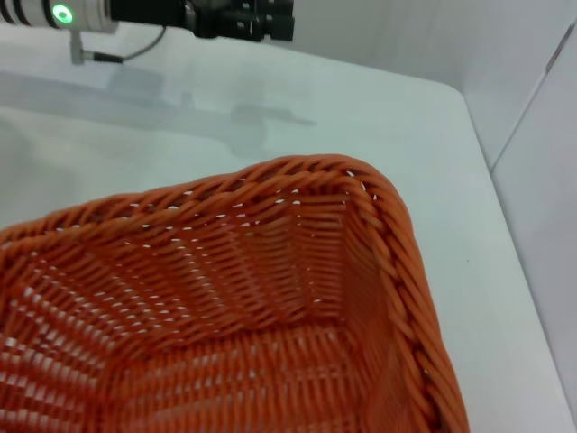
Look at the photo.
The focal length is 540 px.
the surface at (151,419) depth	35.0 cm
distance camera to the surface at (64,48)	64.0 cm
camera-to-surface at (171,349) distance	38.7 cm
